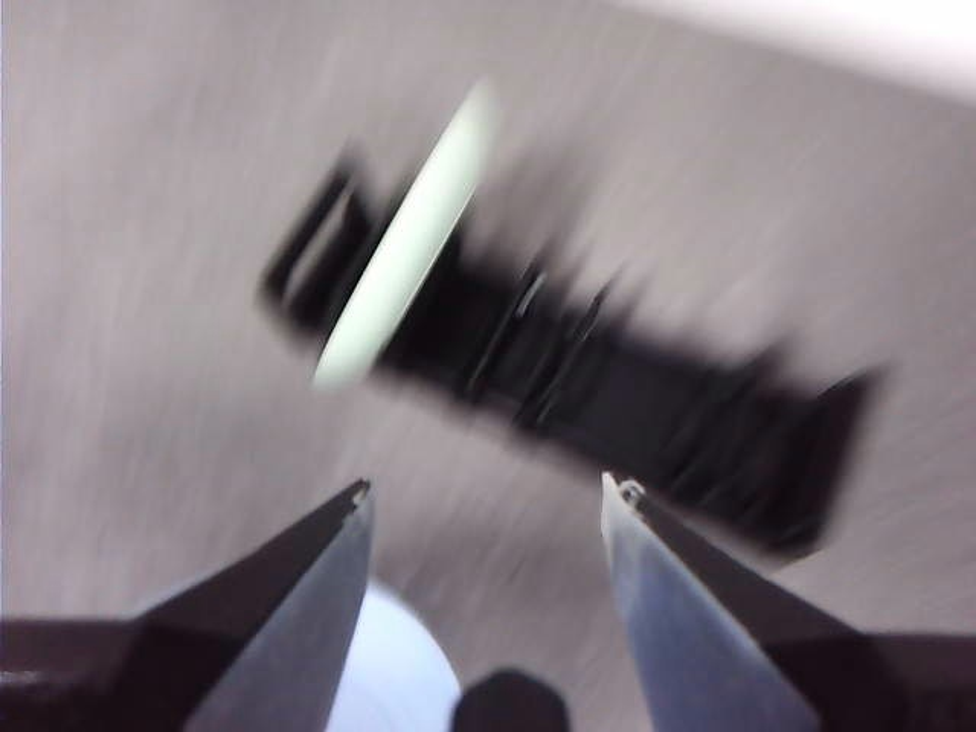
<question>Which half of the frame is the better place to drop a tool that must not touch the part of the rack at 656,397, left or right?</question>
<answer>left</answer>
<question>Suppose the rack at 656,397 and a cup placed at the exact middle of the image trade positions. Which way does the cup travel, left or right?</question>
<answer>right</answer>
